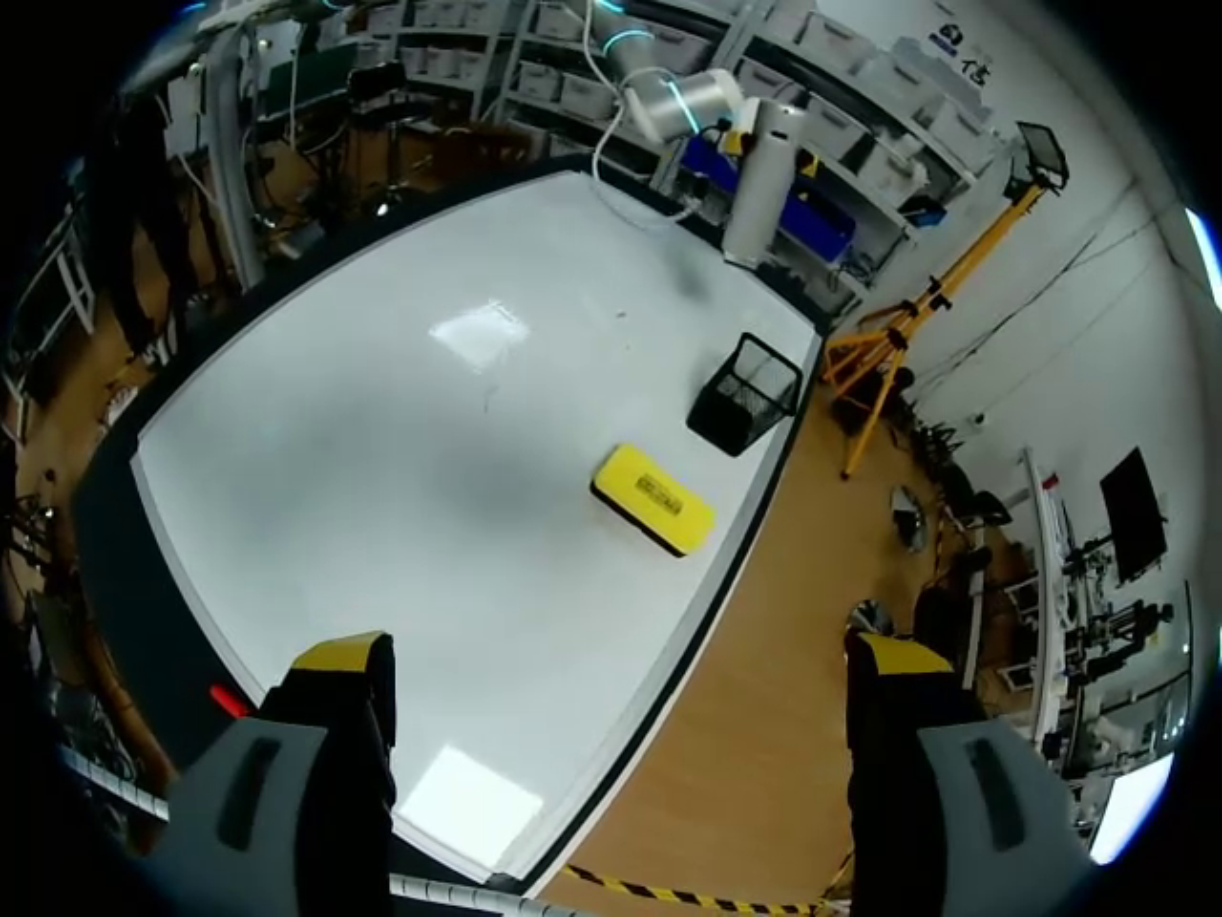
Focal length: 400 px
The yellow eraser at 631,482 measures 5.2 cm across.
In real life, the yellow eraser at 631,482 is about 11.3 cm long.
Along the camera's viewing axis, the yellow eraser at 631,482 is 34.9 cm out.
